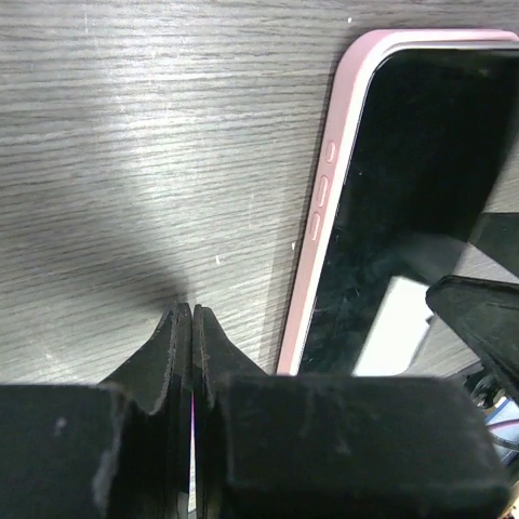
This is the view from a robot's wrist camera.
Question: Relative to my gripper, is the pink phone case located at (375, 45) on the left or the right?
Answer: From what I can see, right.

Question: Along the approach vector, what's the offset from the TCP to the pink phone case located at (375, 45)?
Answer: Around 5 centimeters forward.

